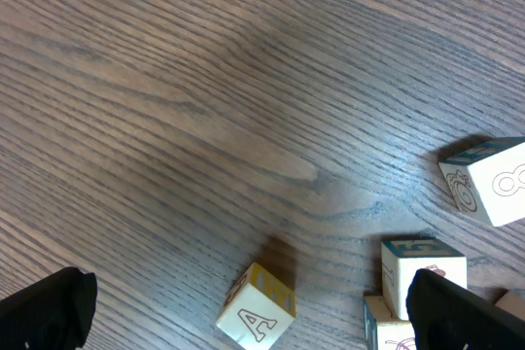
**Question:** Along the approach axis only, how far from the fingertips to the cube at (496, 175), in centimeters? Number only.
**Answer:** 5.3

**Question:** What would it take, sideways and vertically, for the arm to point at the cube at (496, 175), in centimeters? Number only. Use signs: + is right and up.
**Answer:** (+11.3, +1.2)

